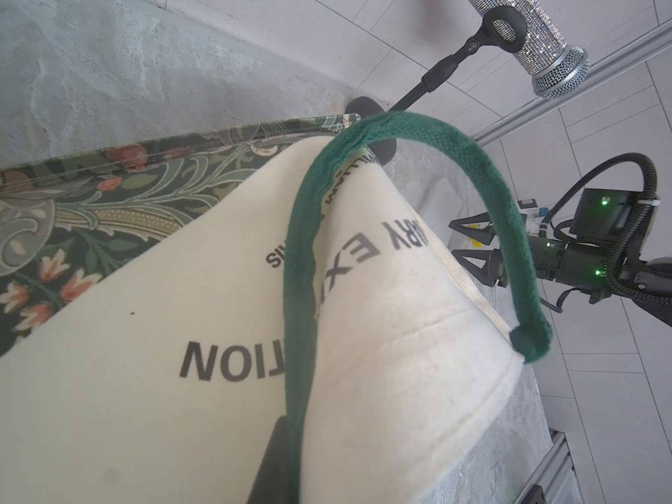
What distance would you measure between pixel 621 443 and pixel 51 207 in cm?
107.0

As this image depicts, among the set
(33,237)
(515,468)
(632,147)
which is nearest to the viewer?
(33,237)

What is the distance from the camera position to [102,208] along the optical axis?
0.16 m

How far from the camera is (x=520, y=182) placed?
821 mm

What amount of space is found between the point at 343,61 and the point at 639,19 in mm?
520

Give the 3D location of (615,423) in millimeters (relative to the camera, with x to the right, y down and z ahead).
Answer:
(630, 368, 704)

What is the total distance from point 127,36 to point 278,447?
37.9 cm

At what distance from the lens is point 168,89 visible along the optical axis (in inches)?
11.22

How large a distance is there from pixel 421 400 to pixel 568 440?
1000mm

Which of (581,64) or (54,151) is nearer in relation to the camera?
(54,151)

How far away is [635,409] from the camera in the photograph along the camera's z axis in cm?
67.9

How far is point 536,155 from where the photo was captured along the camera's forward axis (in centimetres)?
79.0

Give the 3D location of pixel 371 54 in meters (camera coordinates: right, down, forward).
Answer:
(0.053, -0.295, 0.474)

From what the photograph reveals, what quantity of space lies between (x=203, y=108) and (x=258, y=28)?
0.510ft

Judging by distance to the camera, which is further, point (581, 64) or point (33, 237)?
point (581, 64)

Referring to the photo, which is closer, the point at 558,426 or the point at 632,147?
the point at 632,147

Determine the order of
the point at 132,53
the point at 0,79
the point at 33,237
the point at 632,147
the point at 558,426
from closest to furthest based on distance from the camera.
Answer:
1. the point at 33,237
2. the point at 0,79
3. the point at 132,53
4. the point at 632,147
5. the point at 558,426

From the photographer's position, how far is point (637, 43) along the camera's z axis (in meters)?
0.62

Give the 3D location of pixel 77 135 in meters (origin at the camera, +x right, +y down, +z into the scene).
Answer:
(-0.221, -0.094, 0.220)

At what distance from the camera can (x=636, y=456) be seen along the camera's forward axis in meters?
0.68

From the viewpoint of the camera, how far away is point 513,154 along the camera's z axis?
83.1 cm

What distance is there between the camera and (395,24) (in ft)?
1.43
